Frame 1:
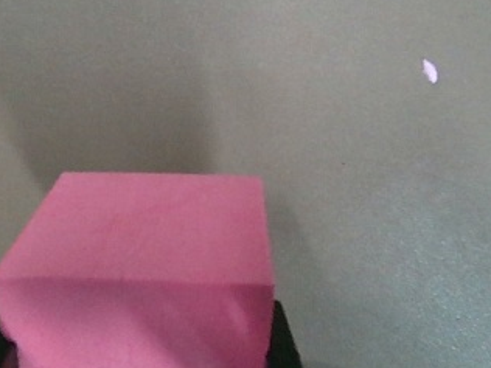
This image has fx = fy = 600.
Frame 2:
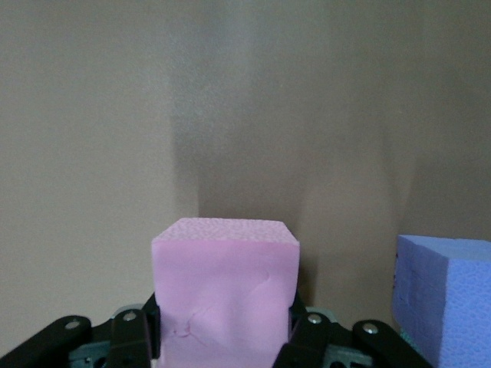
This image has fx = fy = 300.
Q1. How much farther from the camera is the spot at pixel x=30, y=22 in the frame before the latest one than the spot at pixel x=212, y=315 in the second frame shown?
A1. 9.8cm

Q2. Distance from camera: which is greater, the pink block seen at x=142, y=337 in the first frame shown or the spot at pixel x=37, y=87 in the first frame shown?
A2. the spot at pixel x=37, y=87 in the first frame shown

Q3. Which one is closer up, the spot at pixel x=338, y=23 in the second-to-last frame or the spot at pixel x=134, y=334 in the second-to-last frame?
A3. the spot at pixel x=134, y=334 in the second-to-last frame

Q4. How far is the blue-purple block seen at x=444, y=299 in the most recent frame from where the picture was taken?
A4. approximately 15.1cm

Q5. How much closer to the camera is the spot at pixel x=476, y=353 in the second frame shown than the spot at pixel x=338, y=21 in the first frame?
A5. 6.6cm

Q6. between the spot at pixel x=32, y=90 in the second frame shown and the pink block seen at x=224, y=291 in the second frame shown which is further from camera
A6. the spot at pixel x=32, y=90 in the second frame shown

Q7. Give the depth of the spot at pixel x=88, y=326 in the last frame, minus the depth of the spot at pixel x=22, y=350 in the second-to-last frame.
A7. -2.2cm

